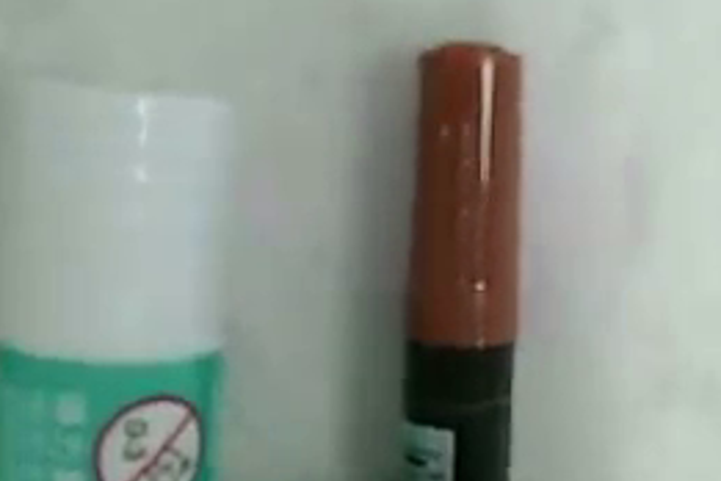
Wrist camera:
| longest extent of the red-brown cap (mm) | 28 |
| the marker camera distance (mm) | 116 |
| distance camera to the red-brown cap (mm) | 119 |
